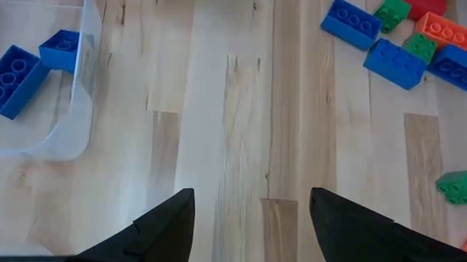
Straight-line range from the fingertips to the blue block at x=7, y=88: 10.9 in.
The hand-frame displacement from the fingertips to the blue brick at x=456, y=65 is 10.3 in right, 1.7 in up and 9.6 in forward.
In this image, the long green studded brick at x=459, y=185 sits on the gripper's right.
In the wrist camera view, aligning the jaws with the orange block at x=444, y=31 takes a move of 10.2 in right and 3.3 in up.
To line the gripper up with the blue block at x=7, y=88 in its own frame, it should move 8.6 in left and 1.0 in up.
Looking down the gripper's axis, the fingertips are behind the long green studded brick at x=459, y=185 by 6.5 in.
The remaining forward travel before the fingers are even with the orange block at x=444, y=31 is 10.9 in.
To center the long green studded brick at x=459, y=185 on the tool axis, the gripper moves 9.3 in right and 2.9 in down.
